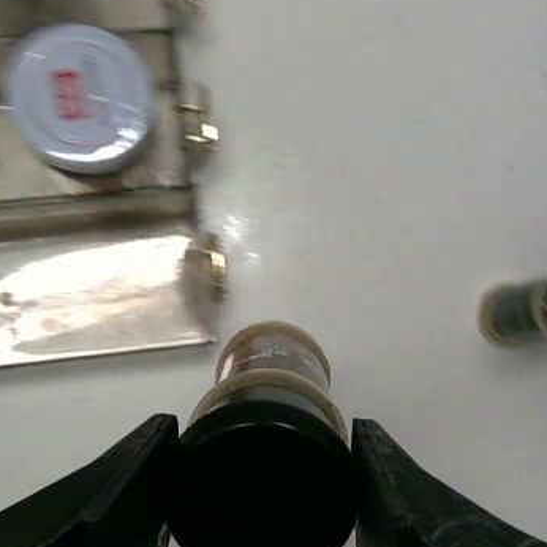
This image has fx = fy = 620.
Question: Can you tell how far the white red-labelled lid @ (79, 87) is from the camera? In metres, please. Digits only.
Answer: 0.265

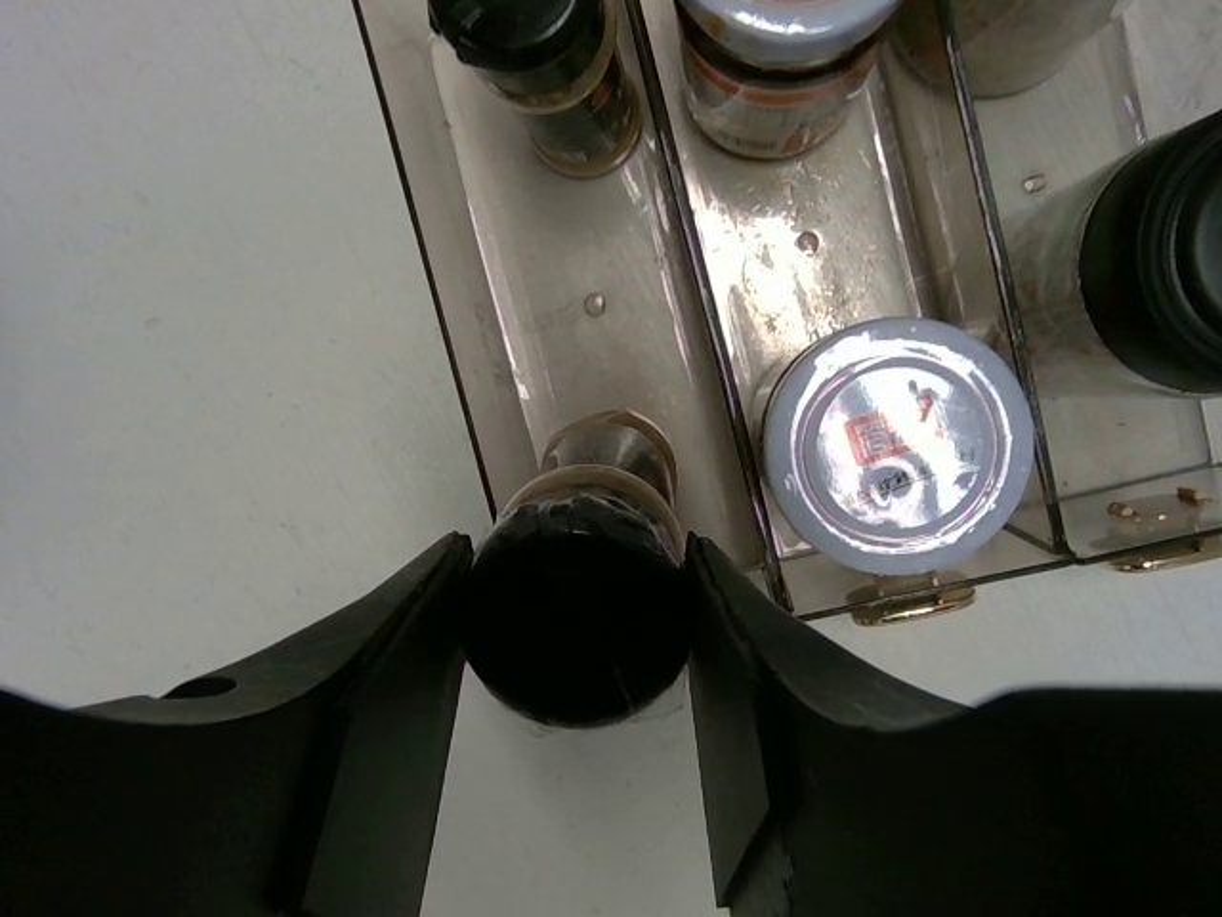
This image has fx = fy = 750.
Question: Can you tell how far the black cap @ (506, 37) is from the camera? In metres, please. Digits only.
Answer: 0.166

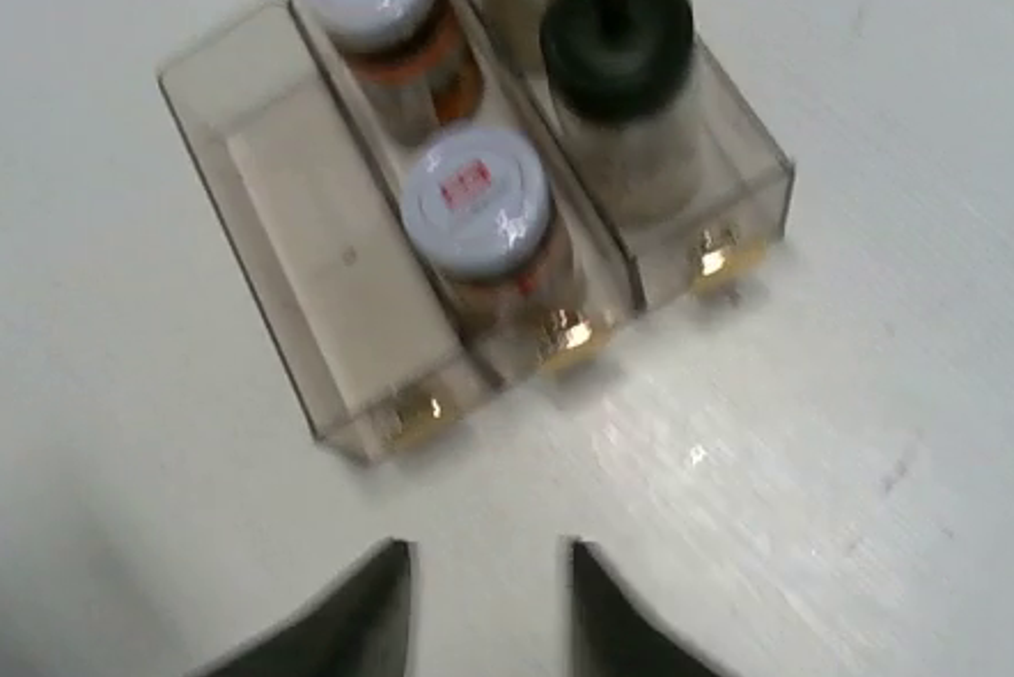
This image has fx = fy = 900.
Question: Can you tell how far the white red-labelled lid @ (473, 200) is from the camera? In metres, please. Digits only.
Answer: 0.365

